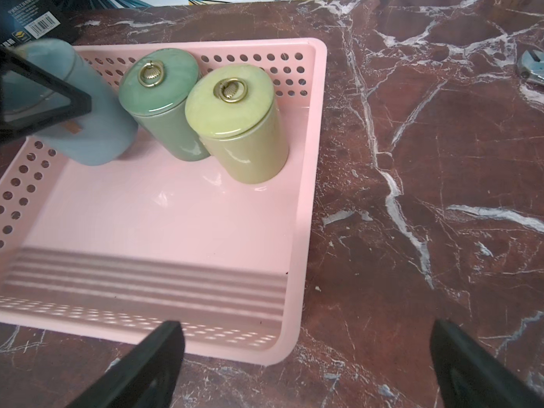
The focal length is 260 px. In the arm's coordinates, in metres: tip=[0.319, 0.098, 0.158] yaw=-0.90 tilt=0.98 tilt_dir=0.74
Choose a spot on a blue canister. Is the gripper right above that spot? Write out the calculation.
Blue canister: pixel (93, 131)
Where the gripper would land: (323, 339)
Error right in the image ≈ -0.213 m
Error up in the image ≈ 0.161 m
Image right, in the arm's axes = (cos(yaw), sin(yaw)) = (cos(-0.90), sin(-0.90)) = (0.622, -0.783)
Image up, in the arm's axes = (-sin(yaw), cos(yaw)) = (0.783, 0.622)
Move = error right × image right + error up × image up = -0.213 × (0.622, -0.783) + 0.161 × (0.783, 0.622) = (-0.006, 0.267) m
Goal = tip + move = (0.319, 0.098) + (-0.006, 0.267) = (0.313, 0.365) m
Length of the move = √((-0.006)² + 0.267²) = 0.267 m
Lined up (within 0.02 m)? 0.267 ≥ 0.02, so no
